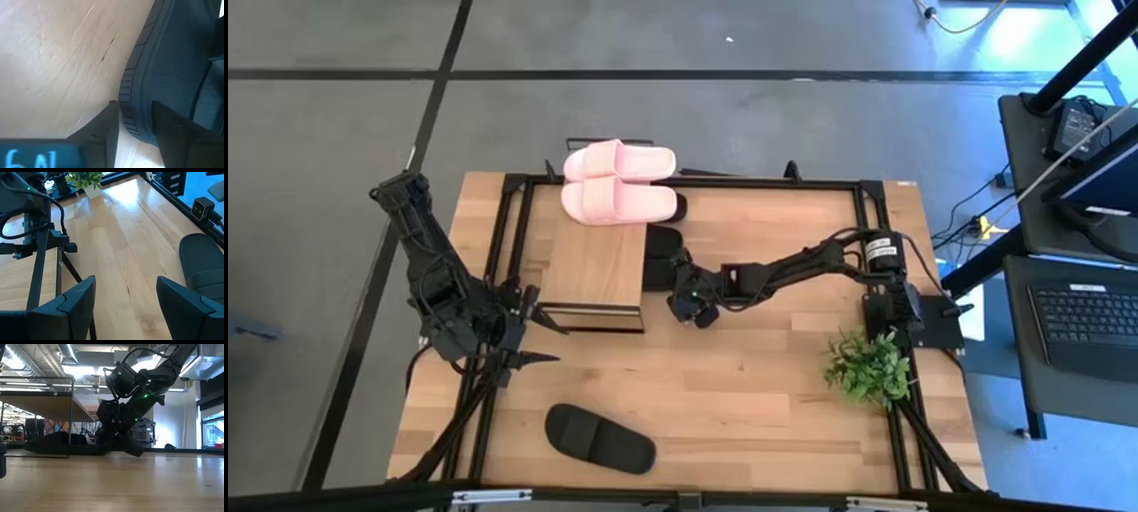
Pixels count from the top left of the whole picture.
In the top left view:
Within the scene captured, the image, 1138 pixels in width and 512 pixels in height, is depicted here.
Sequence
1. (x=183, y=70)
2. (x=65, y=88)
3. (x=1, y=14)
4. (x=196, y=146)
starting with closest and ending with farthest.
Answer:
(x=196, y=146)
(x=1, y=14)
(x=65, y=88)
(x=183, y=70)

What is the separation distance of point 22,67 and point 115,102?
63mm

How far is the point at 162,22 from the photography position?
12.3 centimetres

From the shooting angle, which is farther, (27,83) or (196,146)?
(27,83)

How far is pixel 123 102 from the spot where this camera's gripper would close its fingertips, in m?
0.009

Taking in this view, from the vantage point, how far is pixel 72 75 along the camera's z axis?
0.101 m

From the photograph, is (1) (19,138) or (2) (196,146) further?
(1) (19,138)

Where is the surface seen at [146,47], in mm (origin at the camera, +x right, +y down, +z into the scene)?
(28, -29, 120)

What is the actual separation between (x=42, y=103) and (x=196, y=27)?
0.168 meters

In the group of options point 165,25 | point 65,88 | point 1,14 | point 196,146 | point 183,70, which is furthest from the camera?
point 183,70

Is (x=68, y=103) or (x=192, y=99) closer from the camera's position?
(x=68, y=103)

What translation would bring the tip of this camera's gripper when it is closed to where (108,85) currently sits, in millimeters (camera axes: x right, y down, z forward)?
(-18, -17, 10)

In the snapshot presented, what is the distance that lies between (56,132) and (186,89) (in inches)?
5.04

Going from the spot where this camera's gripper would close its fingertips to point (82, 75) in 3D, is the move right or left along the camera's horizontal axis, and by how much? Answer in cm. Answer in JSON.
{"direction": "left", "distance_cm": 3.5}

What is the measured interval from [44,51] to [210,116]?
196 millimetres

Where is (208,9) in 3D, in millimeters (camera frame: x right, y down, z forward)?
(115, -89, 174)

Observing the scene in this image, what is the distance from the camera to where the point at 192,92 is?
159 millimetres

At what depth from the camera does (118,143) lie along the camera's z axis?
126mm

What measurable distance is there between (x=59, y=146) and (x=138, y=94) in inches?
3.12

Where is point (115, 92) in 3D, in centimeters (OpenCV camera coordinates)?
(0.3, 0.7, 12.3)

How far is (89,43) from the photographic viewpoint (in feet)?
0.353

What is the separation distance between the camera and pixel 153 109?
0.320 feet

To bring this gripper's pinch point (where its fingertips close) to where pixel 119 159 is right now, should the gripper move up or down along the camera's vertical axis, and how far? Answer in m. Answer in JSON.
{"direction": "down", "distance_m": 0.045}

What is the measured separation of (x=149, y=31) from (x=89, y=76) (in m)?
0.065

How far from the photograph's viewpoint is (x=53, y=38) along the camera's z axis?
92 mm

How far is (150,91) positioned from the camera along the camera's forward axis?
121mm

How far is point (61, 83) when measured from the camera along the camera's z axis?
0.096 metres
